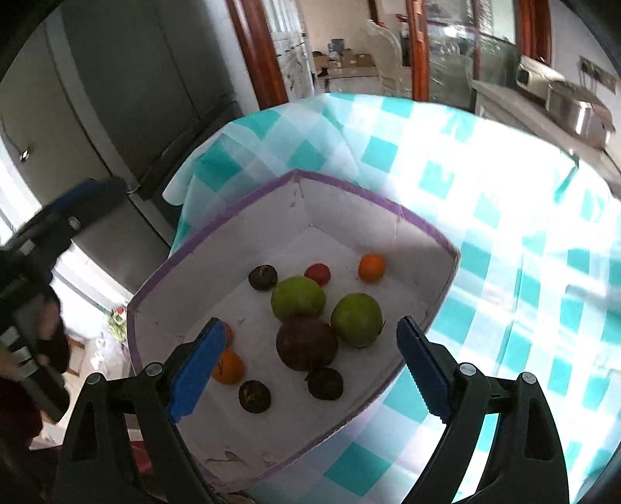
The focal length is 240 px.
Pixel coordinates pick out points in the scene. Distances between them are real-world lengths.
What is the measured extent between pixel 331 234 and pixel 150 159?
0.472m

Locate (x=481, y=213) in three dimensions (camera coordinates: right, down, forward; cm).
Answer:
(30.1, -7.6, 34.0)

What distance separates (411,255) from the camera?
27.0 centimetres

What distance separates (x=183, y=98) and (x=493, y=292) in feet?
2.947

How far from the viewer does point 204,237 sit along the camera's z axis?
0.939 ft

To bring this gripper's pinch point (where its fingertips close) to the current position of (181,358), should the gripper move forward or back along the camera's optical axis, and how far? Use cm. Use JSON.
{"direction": "back", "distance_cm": 5.4}

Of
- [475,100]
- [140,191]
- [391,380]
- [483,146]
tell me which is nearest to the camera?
[391,380]

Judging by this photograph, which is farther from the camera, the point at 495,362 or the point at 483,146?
the point at 483,146

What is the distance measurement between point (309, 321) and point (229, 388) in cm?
14.5

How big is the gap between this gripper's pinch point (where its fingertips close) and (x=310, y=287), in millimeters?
151

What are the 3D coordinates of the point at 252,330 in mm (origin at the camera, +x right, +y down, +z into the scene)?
(-80, 101, 311)

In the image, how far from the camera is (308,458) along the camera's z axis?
7.83 inches

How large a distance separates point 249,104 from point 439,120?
0.940m

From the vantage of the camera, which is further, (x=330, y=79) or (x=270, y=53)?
(x=330, y=79)

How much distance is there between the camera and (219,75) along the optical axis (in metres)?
0.738

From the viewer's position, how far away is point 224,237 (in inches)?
12.10

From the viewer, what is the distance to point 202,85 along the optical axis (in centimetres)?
62.6

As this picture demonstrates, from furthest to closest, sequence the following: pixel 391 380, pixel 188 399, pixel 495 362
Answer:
pixel 495 362, pixel 391 380, pixel 188 399

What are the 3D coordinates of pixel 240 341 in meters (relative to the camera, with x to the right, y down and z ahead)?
(-0.097, 0.116, 0.303)

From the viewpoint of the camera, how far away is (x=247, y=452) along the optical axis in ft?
0.675

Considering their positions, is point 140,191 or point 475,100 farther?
point 475,100

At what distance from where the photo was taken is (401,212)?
24.4cm

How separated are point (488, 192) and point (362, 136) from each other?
25.4 centimetres

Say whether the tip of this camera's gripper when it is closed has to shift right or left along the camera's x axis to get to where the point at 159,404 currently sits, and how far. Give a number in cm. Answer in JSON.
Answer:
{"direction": "left", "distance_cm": 4.7}

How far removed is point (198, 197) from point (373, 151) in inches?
12.13

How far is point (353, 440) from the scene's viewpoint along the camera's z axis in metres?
0.205

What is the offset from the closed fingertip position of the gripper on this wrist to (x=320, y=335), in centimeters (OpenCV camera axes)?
(0.8, 4.5, 11.0)
